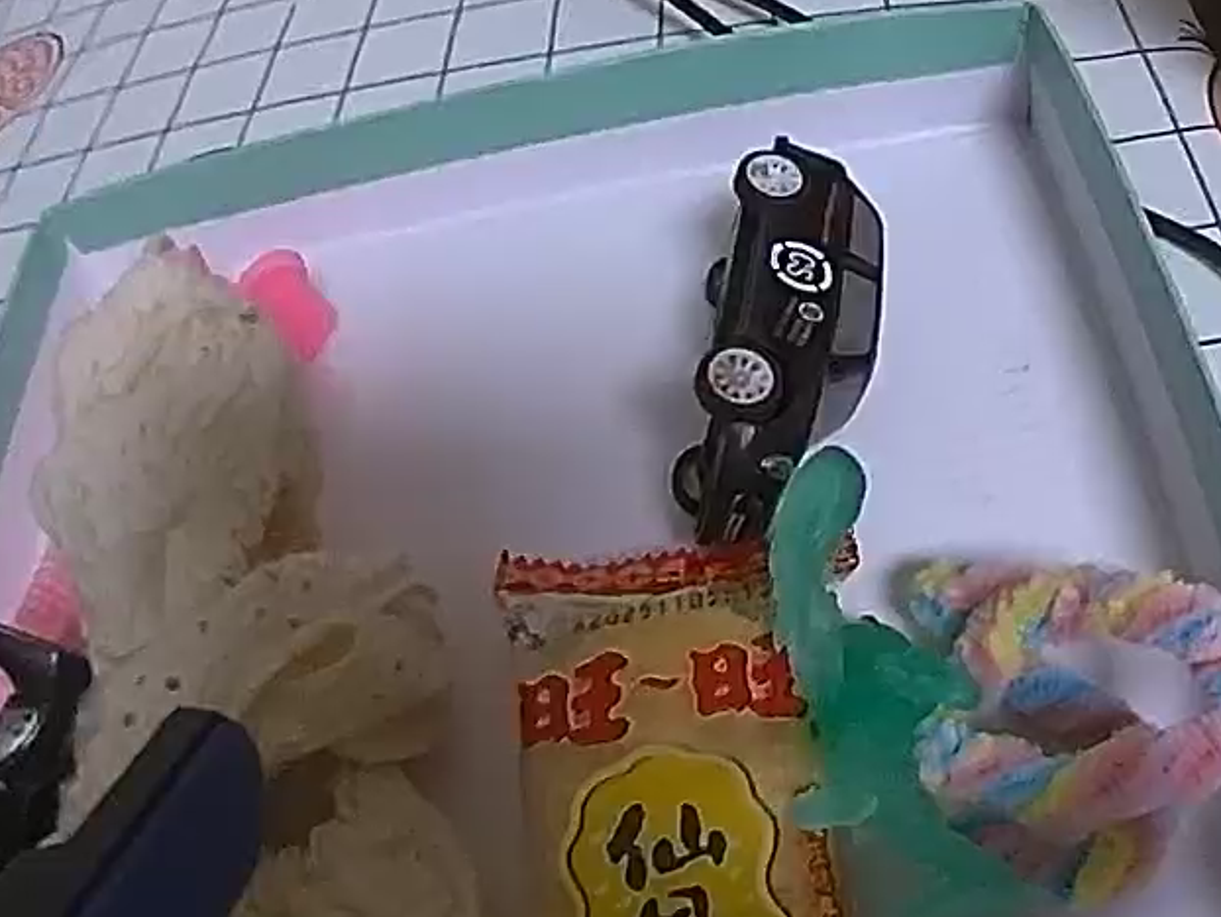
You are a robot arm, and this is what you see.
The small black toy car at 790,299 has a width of 2.6 centimeters.
